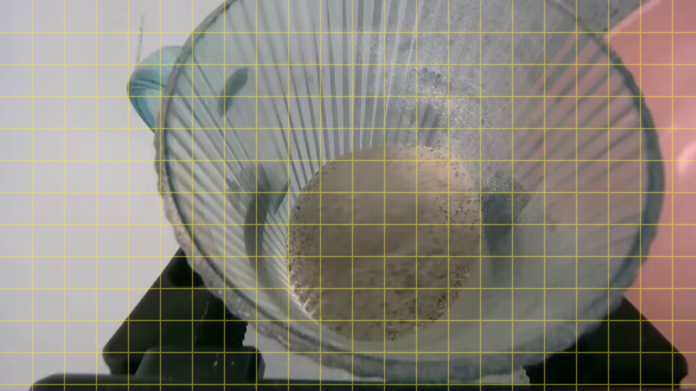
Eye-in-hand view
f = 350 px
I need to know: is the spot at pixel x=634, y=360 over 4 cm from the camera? Yes.
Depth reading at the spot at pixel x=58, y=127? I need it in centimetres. 30.9 cm.
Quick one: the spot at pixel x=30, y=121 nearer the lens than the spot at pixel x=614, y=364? No.
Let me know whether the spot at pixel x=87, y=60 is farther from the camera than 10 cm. Yes.
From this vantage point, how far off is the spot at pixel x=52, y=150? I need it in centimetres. 31.0 cm.
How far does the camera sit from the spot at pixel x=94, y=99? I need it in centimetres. 30.8 cm.
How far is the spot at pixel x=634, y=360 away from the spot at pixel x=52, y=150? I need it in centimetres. 40.2 cm.
